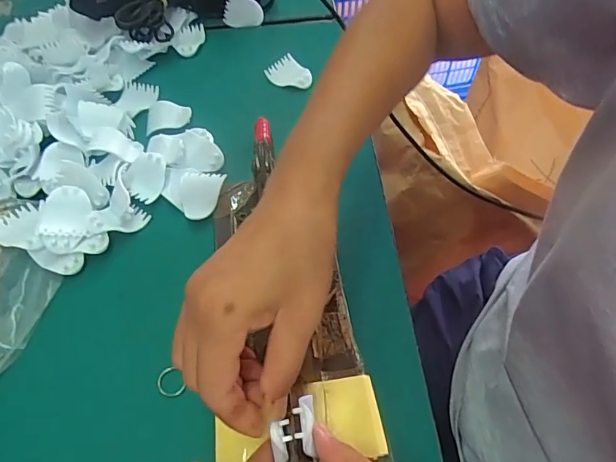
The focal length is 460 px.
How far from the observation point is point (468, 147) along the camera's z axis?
2.012 ft

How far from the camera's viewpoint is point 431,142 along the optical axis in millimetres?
600

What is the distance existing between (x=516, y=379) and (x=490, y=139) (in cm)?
61.6

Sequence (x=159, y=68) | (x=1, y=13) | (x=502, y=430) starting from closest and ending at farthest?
(x=502, y=430), (x=159, y=68), (x=1, y=13)

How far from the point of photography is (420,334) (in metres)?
0.502

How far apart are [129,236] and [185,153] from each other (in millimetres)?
90

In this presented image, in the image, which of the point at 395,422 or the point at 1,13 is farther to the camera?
the point at 1,13

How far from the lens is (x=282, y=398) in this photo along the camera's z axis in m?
0.251

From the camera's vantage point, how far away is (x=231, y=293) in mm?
223

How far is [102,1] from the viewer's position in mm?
478

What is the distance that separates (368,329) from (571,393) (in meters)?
0.154

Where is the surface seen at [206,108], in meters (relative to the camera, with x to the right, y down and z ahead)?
(-0.102, -0.125, 0.466)

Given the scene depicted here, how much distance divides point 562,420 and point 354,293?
0.581 ft

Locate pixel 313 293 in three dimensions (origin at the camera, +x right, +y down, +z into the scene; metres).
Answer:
(0.003, 0.033, 0.242)

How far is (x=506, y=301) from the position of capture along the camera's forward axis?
42.9 cm

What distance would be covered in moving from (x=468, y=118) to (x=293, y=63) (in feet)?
0.871

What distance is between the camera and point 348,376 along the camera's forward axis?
0.319m

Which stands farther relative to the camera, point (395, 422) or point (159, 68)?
point (159, 68)

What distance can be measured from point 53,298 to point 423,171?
1.448 ft

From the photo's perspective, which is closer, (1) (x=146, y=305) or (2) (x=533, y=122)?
(1) (x=146, y=305)

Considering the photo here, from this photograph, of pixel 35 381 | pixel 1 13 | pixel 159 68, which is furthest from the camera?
pixel 1 13

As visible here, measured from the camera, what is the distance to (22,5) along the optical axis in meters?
0.601

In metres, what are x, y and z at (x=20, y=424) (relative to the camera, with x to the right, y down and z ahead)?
(-0.202, 0.136, 0.326)
